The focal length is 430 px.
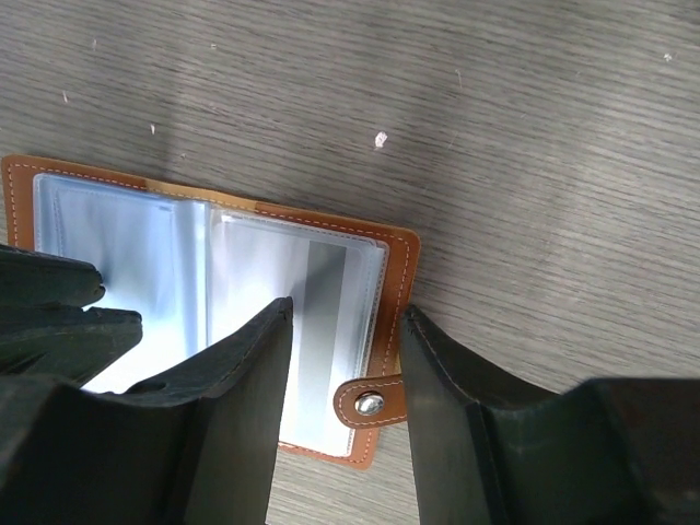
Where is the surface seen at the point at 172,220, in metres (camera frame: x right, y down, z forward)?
(-0.065, -0.015, 0.154)

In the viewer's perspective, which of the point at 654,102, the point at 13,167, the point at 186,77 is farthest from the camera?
the point at 13,167

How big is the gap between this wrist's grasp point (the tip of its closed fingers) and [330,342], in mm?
18

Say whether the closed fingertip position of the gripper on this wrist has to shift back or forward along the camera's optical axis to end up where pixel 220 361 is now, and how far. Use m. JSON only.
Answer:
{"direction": "back", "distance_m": 0.058}

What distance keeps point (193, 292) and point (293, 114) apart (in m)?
0.077

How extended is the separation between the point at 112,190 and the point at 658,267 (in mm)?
189

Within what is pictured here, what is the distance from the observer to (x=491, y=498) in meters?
0.061

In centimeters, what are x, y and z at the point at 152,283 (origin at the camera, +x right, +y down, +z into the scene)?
(-7.7, 0.8, 16.4)

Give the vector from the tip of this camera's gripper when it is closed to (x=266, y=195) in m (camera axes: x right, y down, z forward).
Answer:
(-0.027, -0.041, 0.001)

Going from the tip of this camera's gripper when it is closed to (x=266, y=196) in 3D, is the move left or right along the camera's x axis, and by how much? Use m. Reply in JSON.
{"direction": "left", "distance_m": 0.027}

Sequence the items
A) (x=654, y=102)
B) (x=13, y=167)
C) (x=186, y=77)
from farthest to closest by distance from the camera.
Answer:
1. (x=13, y=167)
2. (x=186, y=77)
3. (x=654, y=102)

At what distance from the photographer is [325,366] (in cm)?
16.6

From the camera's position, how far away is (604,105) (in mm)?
122

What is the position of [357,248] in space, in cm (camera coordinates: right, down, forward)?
(0.2, -0.5, 14.8)

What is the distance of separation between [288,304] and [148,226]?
0.062 meters

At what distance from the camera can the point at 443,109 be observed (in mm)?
130

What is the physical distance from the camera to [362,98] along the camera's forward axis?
5.26 inches

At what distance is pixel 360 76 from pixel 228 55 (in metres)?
0.044

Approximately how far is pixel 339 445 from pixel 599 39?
0.170 meters

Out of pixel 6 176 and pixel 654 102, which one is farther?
pixel 6 176

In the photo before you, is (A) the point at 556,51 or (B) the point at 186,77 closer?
(A) the point at 556,51

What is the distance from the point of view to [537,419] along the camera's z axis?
0.044 m

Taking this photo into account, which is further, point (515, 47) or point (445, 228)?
point (445, 228)

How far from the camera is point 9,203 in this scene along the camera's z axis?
0.541ft

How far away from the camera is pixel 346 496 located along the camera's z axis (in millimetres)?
192

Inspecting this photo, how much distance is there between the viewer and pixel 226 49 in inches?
5.35

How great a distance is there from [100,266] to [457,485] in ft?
0.506
